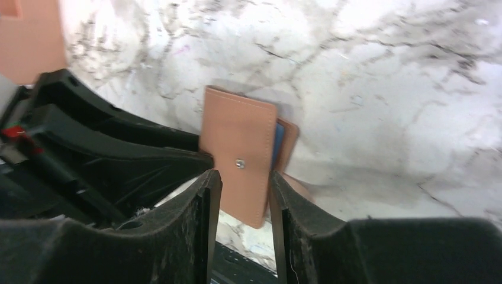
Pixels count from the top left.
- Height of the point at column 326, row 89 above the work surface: 0.0 centimeters
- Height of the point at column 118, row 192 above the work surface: 8.3 centimeters
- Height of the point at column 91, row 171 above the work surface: 9.8 centimeters
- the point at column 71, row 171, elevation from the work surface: 11.0 centimeters
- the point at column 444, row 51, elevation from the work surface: 0.0 centimeters
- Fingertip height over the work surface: 5.4 centimeters
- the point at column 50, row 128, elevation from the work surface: 11.7 centimeters
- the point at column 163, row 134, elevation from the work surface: 3.9 centimeters
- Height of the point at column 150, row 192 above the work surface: 6.0 centimeters
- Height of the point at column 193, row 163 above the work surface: 3.4 centimeters
